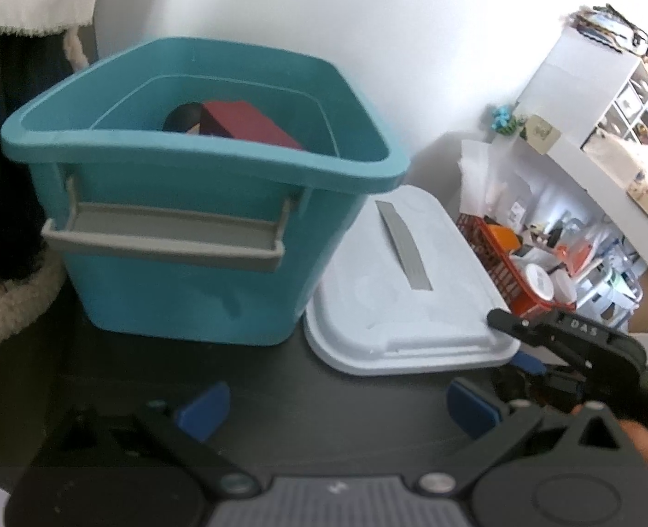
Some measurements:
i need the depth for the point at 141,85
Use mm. 261 mm.
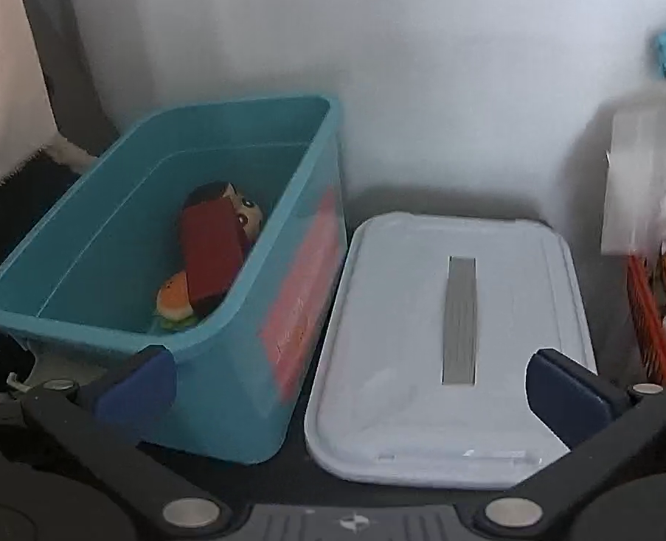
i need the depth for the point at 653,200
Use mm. 397 mm.
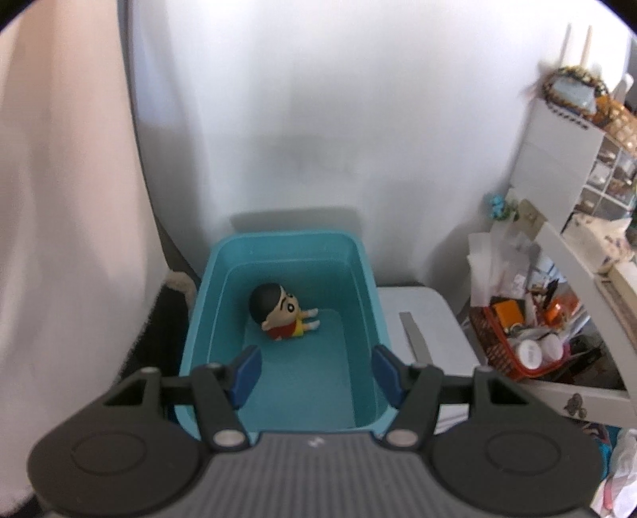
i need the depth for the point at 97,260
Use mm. 193 mm.
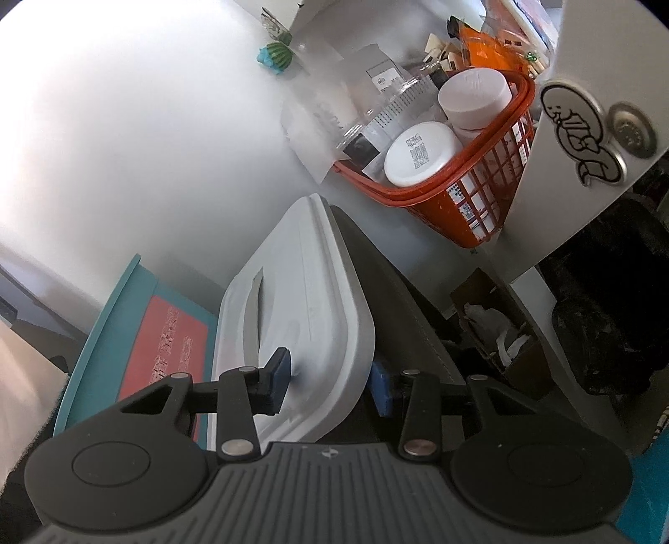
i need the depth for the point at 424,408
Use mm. 72 mm.
